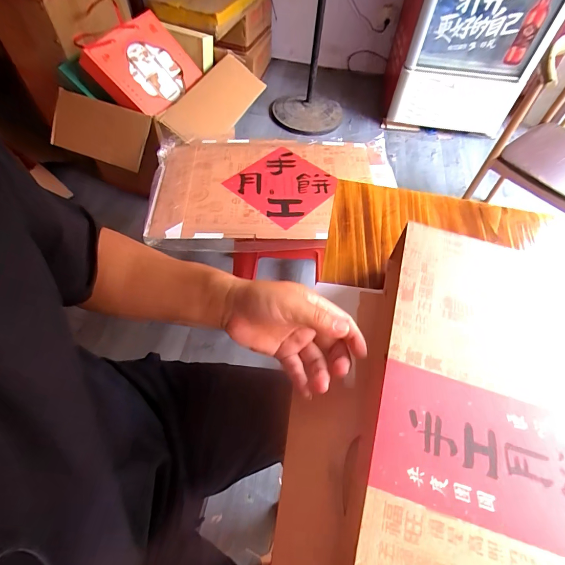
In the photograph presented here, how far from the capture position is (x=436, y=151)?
74.98 inches

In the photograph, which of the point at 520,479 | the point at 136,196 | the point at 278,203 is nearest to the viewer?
the point at 520,479

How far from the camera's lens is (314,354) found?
34.8 cm

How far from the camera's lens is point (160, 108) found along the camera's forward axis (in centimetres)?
115.4

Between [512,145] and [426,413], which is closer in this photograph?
[426,413]

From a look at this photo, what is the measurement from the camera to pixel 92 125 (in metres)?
1.185

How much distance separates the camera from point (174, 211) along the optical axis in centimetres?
80.6

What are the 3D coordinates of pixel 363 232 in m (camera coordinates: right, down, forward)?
(0.124, -0.076, 0.522)

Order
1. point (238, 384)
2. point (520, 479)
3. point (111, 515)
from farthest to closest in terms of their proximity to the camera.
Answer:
point (238, 384) → point (111, 515) → point (520, 479)

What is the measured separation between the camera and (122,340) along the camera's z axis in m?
1.056

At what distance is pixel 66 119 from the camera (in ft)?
4.005

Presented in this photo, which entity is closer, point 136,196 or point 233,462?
point 233,462

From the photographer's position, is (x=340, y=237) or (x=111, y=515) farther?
(x=340, y=237)

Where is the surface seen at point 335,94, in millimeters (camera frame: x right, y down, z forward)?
(353, -1237, 2262)

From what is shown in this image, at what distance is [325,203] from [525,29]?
2.058 metres

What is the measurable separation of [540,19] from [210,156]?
7.426 feet

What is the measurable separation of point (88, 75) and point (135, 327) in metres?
0.838

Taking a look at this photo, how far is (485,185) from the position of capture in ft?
5.200

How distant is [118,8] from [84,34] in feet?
0.489

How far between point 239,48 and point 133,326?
53.79 inches

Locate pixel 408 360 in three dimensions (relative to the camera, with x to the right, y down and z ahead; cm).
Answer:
(11.5, 7.1, 31.2)

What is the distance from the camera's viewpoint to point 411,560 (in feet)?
0.759

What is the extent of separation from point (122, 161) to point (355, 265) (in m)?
1.040
